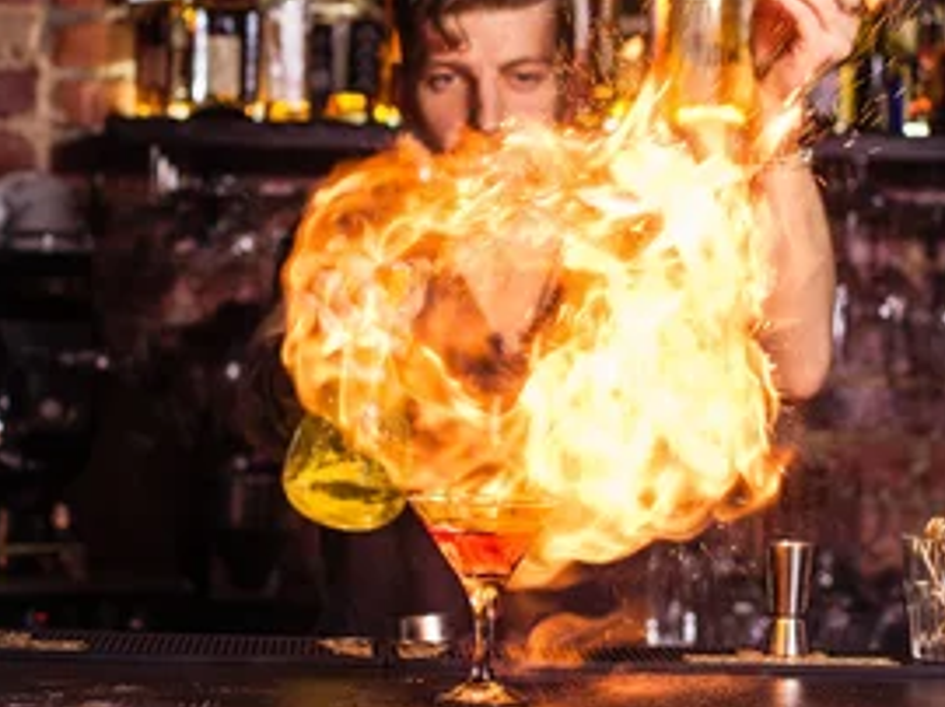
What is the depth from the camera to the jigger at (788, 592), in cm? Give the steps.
Edge pixels: (790, 537), (787, 661)
Physical span parallel to the image plane ~ 13.5 cm
Span in pixels = sqrt((790 - 787)**2 + (661 - 537)**2) = 124 px
Focal length ~ 2680 px
Depth = focal length * physical span / span in pixels = 2680 * 13.5 / 124 = 291.8 cm
